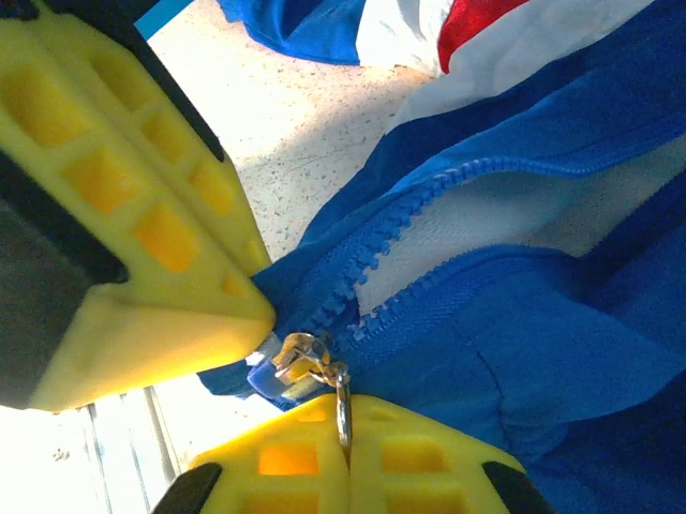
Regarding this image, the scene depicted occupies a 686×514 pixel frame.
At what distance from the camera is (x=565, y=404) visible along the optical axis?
11.0 centimetres

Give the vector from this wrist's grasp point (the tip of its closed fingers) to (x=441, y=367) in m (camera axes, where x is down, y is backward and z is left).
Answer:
(-0.009, -0.006, -0.021)

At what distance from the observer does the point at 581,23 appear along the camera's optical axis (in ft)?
0.818

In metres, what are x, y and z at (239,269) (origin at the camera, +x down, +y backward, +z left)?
(0.002, -0.079, 0.020)

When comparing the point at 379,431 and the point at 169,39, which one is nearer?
the point at 379,431

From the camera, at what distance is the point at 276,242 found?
0.306 metres

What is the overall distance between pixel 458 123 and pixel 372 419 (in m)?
0.209

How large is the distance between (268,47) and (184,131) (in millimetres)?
338

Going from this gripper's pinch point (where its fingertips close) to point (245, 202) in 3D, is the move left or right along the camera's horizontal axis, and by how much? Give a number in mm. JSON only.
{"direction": "left", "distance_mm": 23}

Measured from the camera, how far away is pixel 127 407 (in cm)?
30.4

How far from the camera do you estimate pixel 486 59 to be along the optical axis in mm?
248

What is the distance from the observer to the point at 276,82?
1.199 feet

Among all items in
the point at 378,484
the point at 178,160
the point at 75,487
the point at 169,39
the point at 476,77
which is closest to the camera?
the point at 378,484

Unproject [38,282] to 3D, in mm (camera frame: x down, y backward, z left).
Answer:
(2, -49, 36)

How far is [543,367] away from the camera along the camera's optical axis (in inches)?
4.26

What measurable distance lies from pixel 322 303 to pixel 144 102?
0.165ft

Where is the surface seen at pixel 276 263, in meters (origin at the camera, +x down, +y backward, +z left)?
(0.001, -0.084, 0.014)

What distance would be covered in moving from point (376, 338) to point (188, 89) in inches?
15.76

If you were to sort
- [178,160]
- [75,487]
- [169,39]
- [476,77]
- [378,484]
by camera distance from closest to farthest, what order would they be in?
[378,484]
[178,160]
[476,77]
[75,487]
[169,39]

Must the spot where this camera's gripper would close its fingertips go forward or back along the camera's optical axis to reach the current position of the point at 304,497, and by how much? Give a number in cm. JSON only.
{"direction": "back", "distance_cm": 3.5}

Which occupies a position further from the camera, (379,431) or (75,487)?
(75,487)

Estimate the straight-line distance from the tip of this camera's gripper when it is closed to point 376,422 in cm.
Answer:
1.8

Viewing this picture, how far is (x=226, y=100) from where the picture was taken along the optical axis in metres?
0.382

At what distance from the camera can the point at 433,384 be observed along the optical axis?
9.8cm

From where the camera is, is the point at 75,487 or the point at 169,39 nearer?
the point at 75,487

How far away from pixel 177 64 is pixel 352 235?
0.435m

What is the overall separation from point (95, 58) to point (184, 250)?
0.116 feet
